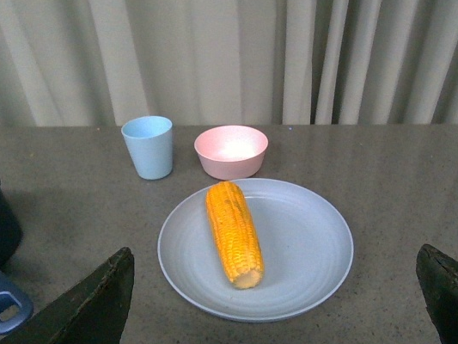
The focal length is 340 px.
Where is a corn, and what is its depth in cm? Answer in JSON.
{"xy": [231, 222], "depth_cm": 38.2}
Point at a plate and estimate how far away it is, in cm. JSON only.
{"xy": [306, 239], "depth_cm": 42.0}
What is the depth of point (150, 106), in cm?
68.9
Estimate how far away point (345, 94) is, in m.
0.671
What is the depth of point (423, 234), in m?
0.436
